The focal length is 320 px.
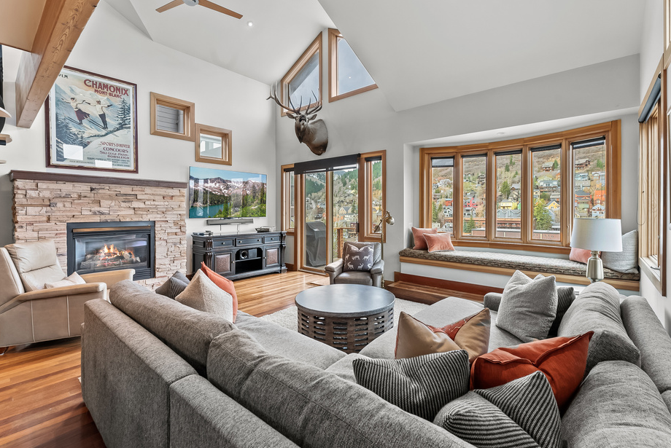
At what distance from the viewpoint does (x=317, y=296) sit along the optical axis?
9.60ft

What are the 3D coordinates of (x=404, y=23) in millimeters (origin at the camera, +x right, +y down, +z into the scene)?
(789, -2281, 3527)

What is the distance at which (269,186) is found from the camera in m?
6.66

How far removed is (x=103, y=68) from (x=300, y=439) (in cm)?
571

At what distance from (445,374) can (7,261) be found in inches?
147

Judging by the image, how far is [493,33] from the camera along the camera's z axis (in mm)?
3309

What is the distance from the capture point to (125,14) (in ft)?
15.6

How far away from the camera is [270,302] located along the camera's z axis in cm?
433

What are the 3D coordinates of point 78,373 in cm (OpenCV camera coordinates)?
(-201, 117, 258)

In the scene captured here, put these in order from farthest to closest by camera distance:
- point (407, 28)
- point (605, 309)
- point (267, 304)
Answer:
point (267, 304) → point (407, 28) → point (605, 309)

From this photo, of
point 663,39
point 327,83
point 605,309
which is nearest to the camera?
point 605,309

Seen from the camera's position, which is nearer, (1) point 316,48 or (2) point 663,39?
(2) point 663,39

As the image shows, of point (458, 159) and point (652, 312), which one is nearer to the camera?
point (652, 312)

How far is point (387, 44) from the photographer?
3.87 metres

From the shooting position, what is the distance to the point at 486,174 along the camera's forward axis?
15.0 ft

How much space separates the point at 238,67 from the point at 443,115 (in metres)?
3.97

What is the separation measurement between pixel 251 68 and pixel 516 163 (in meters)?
4.99

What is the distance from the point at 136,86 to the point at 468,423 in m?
5.94

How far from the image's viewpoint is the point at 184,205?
5379 millimetres

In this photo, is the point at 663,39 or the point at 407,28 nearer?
the point at 663,39

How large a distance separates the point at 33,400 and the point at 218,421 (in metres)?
2.26

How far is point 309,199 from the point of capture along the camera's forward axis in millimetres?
6362

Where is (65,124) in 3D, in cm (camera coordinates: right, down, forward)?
(-360, -133, 434)
